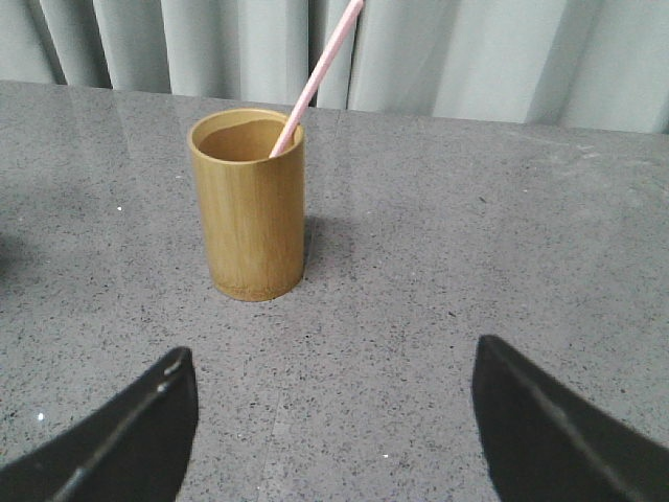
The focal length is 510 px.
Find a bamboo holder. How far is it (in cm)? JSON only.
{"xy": [249, 204], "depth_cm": 34.8}
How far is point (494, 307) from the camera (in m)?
0.419
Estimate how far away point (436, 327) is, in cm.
39.9
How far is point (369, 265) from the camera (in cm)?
45.3
